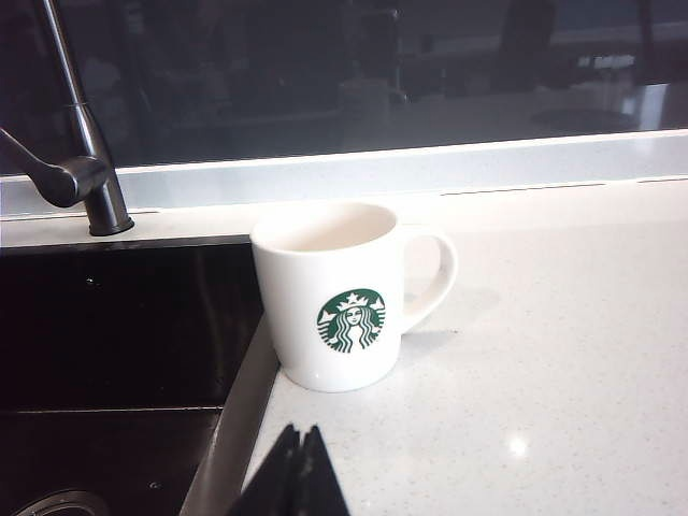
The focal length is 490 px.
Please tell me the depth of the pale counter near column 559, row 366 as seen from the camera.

285 millimeters

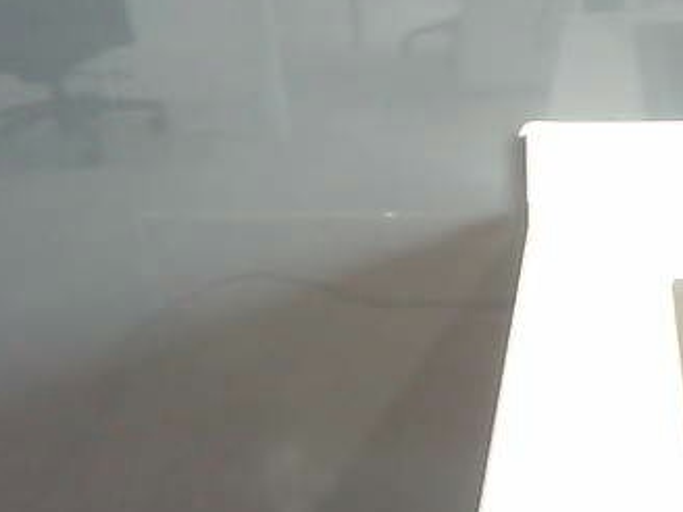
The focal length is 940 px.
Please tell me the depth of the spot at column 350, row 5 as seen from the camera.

611 millimeters

